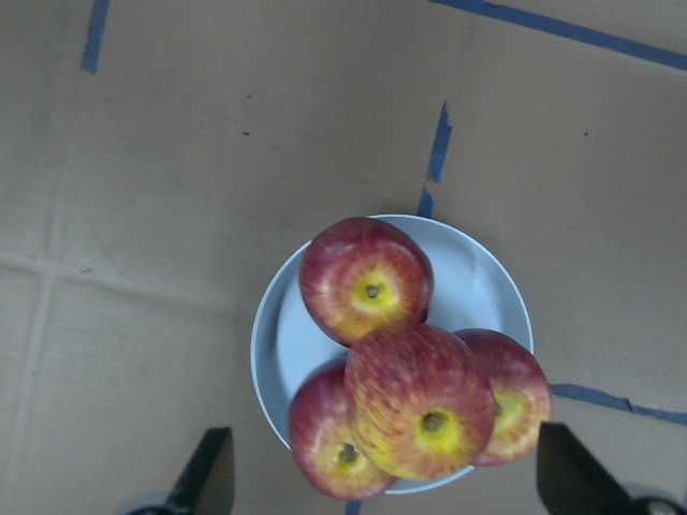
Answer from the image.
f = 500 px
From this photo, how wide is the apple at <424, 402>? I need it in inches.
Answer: 2.9 in
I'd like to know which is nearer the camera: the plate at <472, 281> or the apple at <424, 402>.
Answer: The apple
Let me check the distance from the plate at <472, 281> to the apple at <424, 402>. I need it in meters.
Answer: 0.133 m
